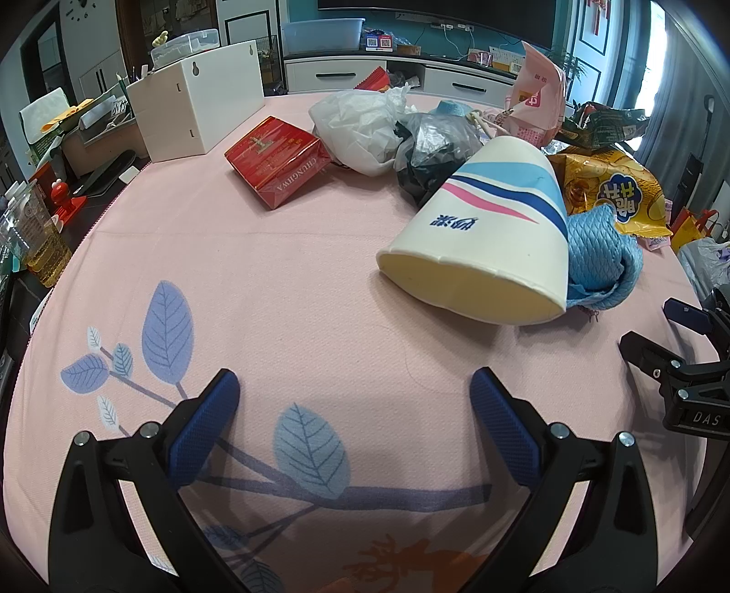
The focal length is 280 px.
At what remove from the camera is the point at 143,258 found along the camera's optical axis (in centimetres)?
16.2

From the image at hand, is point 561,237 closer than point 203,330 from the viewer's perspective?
Yes

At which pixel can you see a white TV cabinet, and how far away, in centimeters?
[409,70], 128.1 centimeters

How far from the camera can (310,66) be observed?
122.9cm

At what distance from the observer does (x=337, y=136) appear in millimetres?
168

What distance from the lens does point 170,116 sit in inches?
8.25

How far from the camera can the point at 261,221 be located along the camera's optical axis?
0.177m

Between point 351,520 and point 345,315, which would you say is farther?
point 345,315

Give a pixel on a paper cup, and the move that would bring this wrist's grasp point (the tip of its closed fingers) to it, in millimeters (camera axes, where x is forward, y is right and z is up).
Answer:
[484,237], offset (-38, 47, 55)

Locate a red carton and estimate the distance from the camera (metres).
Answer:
[278, 160], 0.174 metres

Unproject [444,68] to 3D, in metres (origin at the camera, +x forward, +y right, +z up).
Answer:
(1.221, 0.543, 1.365)

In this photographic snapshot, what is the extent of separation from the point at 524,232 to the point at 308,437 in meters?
0.113

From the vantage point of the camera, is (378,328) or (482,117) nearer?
(378,328)

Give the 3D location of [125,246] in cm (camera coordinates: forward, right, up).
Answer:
(17.2, -18.9, 4.0)

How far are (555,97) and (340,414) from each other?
217 mm

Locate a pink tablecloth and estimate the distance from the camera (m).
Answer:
(292,274), 0.150 m

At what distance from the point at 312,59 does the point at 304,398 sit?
70.56 inches

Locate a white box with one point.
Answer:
[192, 110]

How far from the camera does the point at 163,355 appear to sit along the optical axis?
0.395ft

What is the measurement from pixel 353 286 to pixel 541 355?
0.349 feet

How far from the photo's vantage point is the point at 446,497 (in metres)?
0.085

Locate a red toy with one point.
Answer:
(62, 201)

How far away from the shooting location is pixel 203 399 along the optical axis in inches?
3.32
